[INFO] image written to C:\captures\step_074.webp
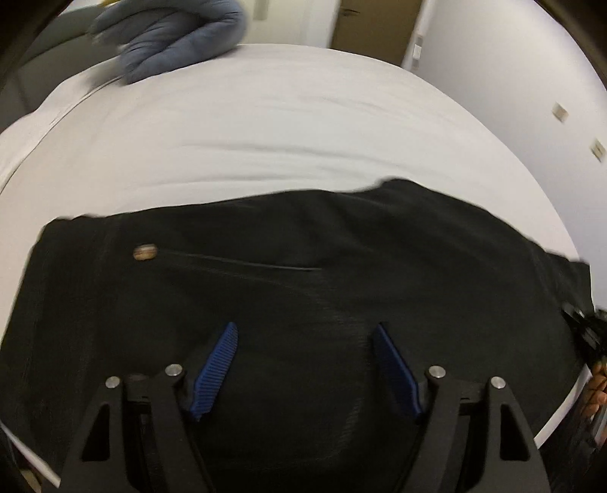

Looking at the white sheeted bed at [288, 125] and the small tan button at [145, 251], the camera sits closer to the small tan button.
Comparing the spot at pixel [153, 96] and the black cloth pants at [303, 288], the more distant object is the spot at pixel [153, 96].
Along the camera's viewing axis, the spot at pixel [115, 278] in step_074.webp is 10.1 cm out.
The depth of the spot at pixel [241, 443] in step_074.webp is 7.3 cm.
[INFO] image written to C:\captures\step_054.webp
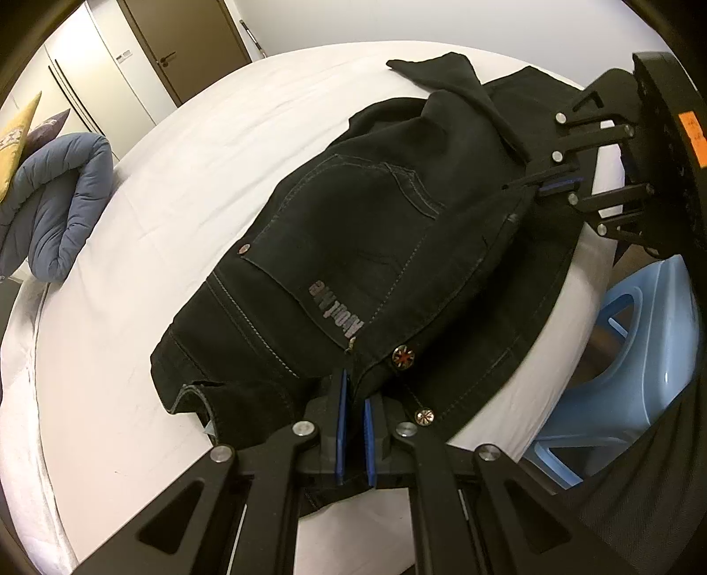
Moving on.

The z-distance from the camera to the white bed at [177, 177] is 37.7 cm.
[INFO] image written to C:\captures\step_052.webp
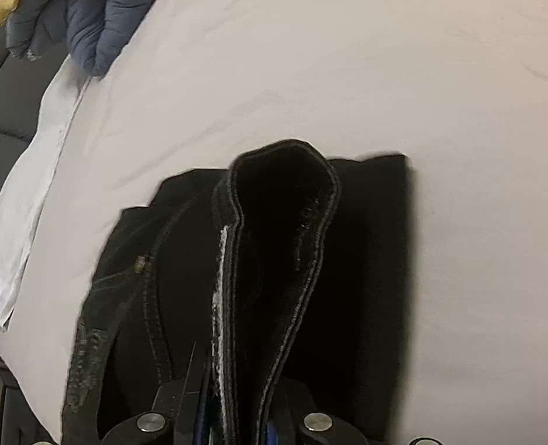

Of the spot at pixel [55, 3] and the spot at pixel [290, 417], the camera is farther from the spot at pixel [55, 3].
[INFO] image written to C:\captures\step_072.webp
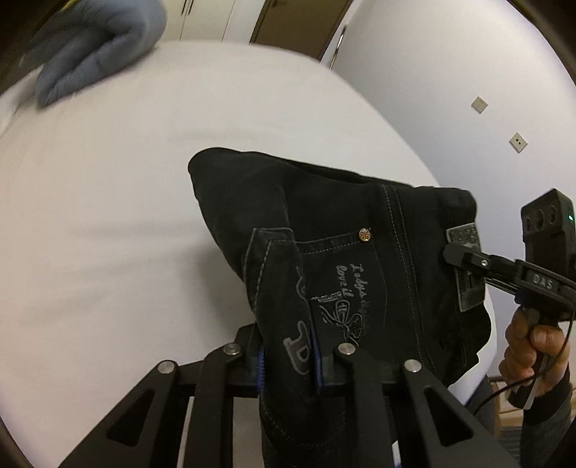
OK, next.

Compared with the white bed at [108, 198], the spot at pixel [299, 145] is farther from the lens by 17.7 cm.
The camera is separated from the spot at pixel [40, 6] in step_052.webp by 72.1 cm.
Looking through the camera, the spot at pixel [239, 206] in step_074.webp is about 13.5 cm away.
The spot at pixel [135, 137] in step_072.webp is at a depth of 26.2 cm.
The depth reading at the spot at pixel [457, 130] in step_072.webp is 96.8 cm.
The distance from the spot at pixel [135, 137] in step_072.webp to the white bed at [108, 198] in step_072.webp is 13.3 cm.
